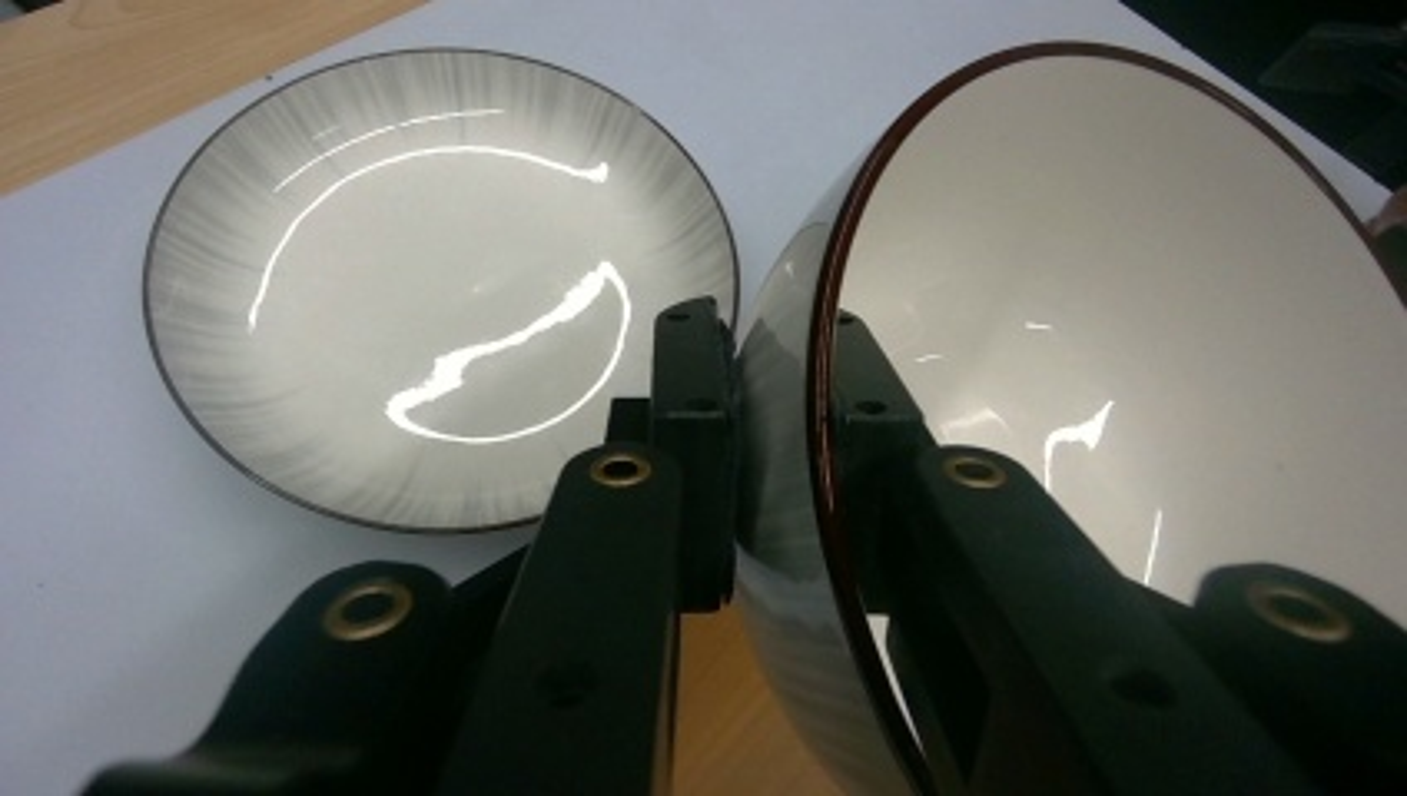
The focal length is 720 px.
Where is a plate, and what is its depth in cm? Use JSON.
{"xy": [443, 280], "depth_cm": 25.7}
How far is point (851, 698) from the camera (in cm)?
7.7
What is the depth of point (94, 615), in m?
0.198
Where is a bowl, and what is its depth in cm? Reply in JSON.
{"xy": [1133, 379], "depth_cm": 16.5}
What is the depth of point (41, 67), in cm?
28.7
